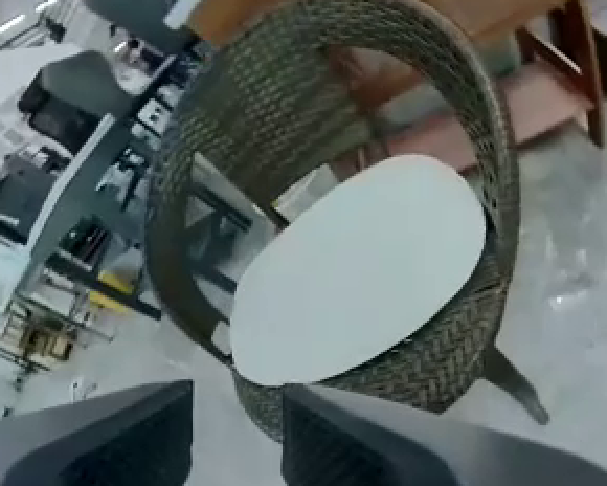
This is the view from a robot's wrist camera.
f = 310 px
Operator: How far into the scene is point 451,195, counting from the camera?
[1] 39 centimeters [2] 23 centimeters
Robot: 1
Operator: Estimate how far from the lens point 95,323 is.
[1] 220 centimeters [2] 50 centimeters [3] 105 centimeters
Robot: 1
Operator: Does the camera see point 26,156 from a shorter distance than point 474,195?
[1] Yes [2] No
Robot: 2
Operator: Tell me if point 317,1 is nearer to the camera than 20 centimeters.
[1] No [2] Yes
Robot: 1
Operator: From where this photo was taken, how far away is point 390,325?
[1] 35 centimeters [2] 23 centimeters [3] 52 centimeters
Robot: 1
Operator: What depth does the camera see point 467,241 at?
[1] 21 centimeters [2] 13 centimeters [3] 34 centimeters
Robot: 3
